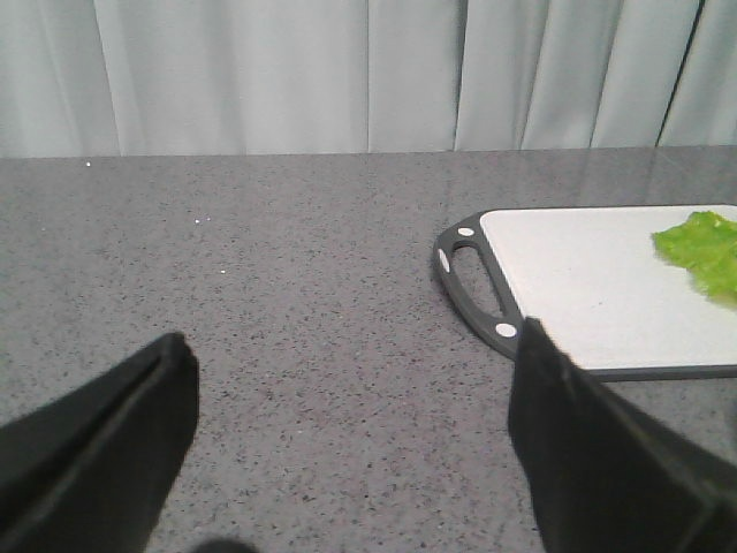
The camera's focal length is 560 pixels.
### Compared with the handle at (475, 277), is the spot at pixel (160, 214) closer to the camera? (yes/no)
No.

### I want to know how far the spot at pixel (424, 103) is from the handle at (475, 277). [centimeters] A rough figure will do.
Approximately 31 centimeters.

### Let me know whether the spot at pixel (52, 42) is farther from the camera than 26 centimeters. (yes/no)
Yes.

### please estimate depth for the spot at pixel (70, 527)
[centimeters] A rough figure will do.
Approximately 7 centimeters.

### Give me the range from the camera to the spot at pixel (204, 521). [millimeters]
Approximately 298 millimeters.

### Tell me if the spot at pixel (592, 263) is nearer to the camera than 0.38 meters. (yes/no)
No.

